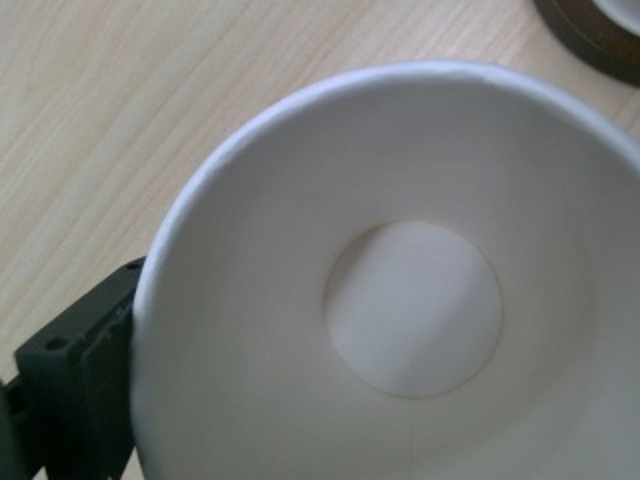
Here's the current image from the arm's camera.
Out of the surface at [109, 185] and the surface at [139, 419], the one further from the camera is the surface at [109, 185].
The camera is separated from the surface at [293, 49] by 162 mm.
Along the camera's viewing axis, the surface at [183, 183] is 168 mm out.
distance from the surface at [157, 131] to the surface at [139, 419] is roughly 132 mm
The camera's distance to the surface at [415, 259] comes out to 116 mm.
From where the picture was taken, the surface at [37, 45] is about 184 mm away.
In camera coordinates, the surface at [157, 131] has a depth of 172 mm.
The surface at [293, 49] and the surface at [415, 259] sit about 96 mm from each other.
